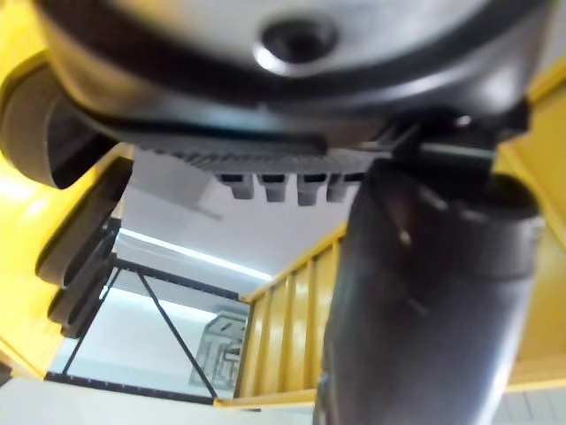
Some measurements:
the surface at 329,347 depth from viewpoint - 3.0 inches
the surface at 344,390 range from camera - 2.8 inches
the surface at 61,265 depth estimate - 18.1 inches
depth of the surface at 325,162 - 2.8 inches
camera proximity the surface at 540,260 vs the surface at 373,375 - the surface at 373,375
